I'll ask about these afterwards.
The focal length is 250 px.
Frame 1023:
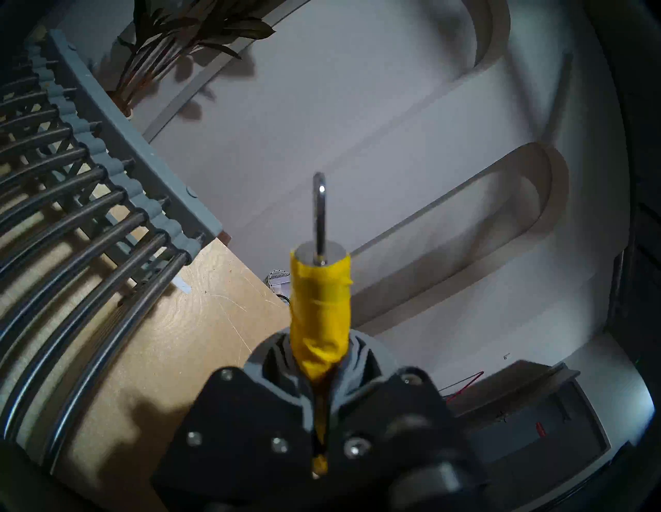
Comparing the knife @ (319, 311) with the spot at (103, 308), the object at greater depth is the spot at (103, 308).
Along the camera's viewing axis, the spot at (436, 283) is seven feet out.
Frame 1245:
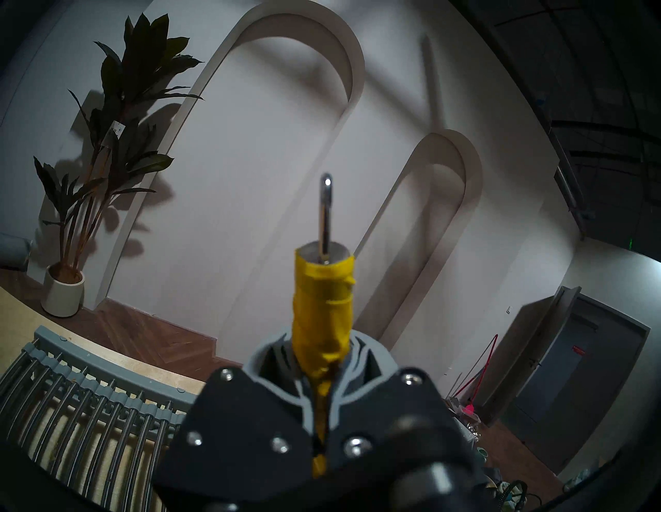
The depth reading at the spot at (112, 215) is four feet.
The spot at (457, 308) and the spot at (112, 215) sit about nine feet from each other.
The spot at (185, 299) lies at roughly five feet from the camera.
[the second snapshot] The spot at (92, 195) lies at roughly three feet from the camera.
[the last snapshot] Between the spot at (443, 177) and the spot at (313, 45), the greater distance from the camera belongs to the spot at (443, 177).
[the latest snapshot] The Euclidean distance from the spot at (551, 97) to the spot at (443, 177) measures six feet.
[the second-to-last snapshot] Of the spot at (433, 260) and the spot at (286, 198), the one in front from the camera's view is the spot at (286, 198).
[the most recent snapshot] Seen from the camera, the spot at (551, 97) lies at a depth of seven feet.
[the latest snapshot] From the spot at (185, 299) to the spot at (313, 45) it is six feet.
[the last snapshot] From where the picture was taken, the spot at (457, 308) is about seven feet away.
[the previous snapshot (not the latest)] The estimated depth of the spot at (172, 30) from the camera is three feet.
